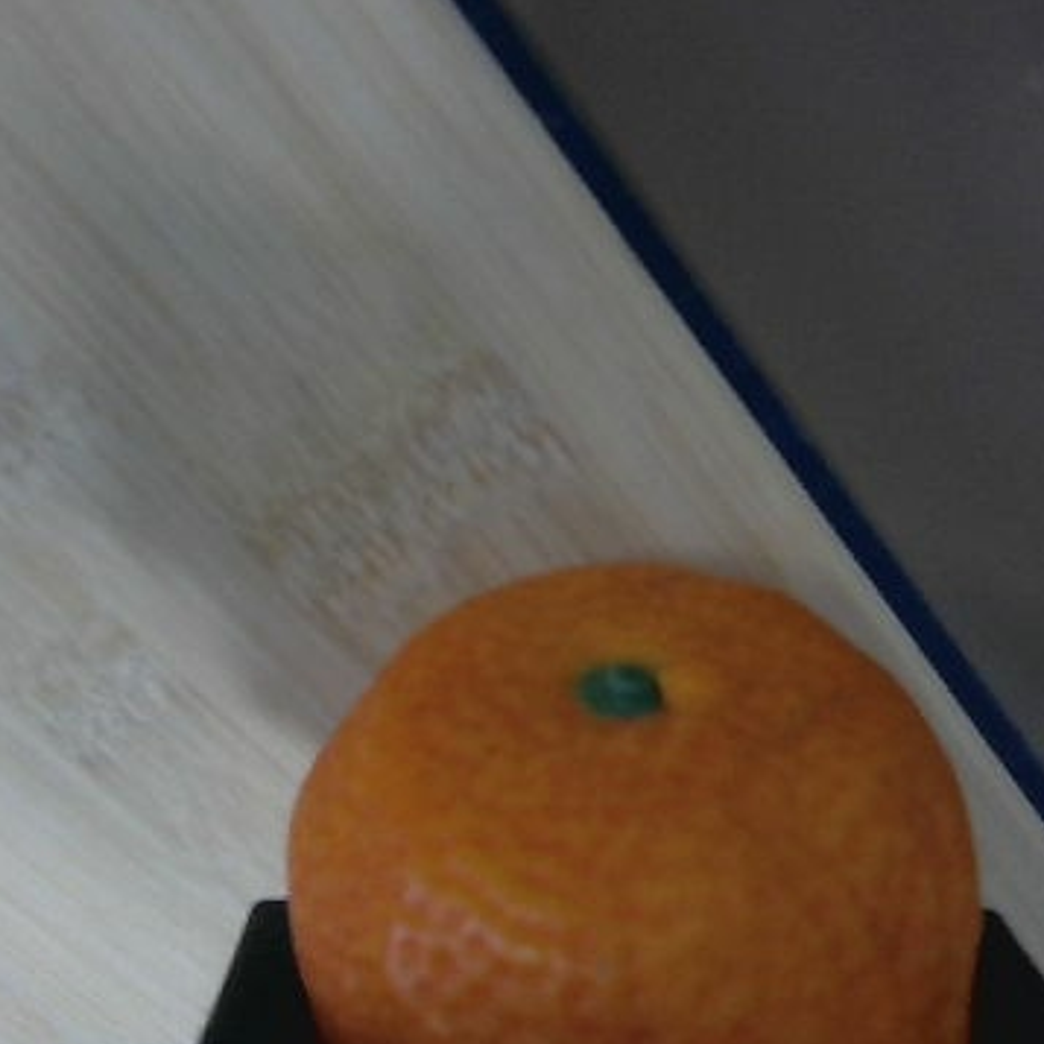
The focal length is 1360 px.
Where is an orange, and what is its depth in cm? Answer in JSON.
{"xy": [636, 913], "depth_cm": 11.6}
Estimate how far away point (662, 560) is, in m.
0.159
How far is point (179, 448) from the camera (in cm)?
15.1
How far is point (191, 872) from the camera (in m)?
0.182
